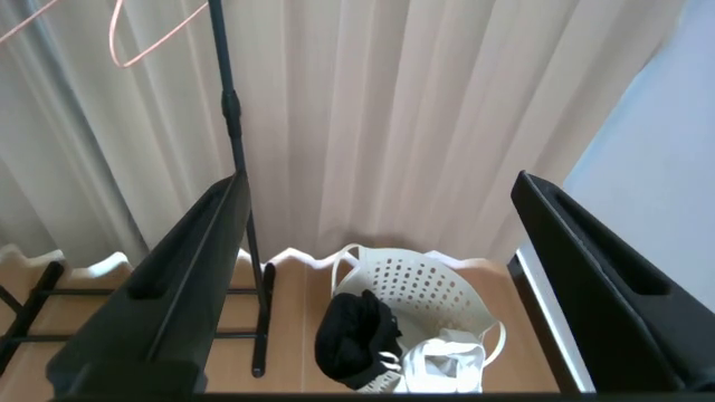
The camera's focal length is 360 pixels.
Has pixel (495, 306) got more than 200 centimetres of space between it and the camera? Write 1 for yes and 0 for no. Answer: 0
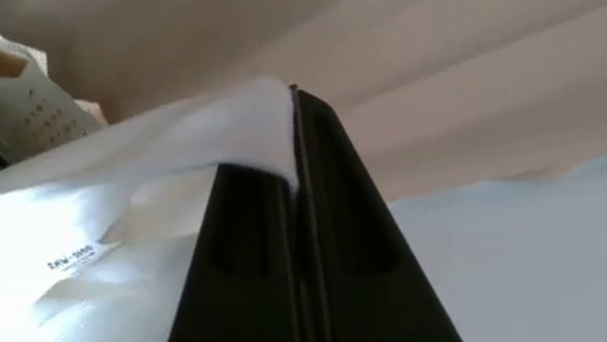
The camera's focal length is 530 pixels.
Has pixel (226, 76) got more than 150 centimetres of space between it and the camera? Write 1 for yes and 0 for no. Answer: 0
